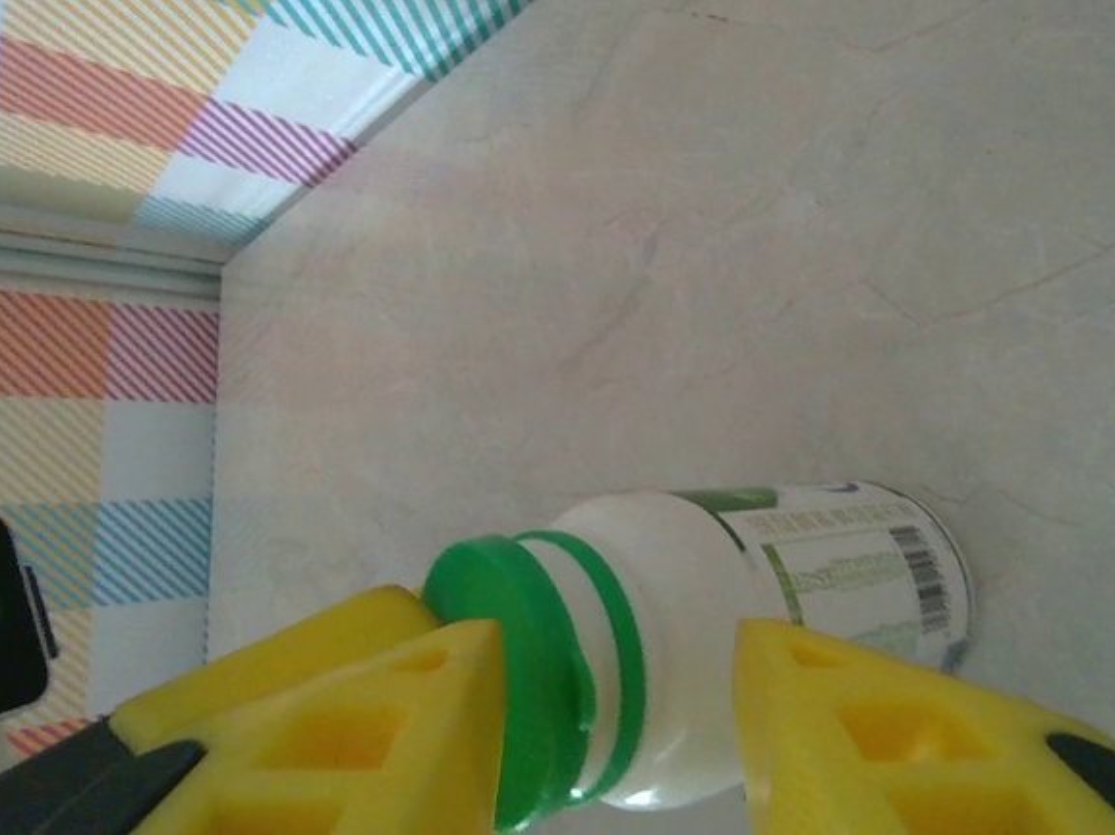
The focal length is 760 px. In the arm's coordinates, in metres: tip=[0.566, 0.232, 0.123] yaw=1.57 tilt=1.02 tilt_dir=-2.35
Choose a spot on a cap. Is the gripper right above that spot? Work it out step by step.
Cap: at (518, 650)
Where the gripper would land: (894, 611)
Gap right in the image ≈ -0.013 m
Gap up in the image ≈ 0.000 m
Image right, in the arm's axes = (cos(yaw), sin(yaw)) = (cos(1.57), sin(1.57)) = (0.001, 1.000)
Image up, in the arm's axes = (-sin(yaw), cos(yaw)) = (-1.000, 0.001)
Move = gap right × image right + gap up × image up = -0.013 × (0.001, 1.000) + 0.000 × (-1.000, 0.001) = (0.000, -0.013) m
Goal = tip + move = (0.566, 0.232) + (0.000, -0.013) = (0.566, 0.219) m
Length of the move = √(0.000² + (-0.013)²) = 0.013 m
Lined up (within 0.02 m)? 0.013 < 0.02, so yes
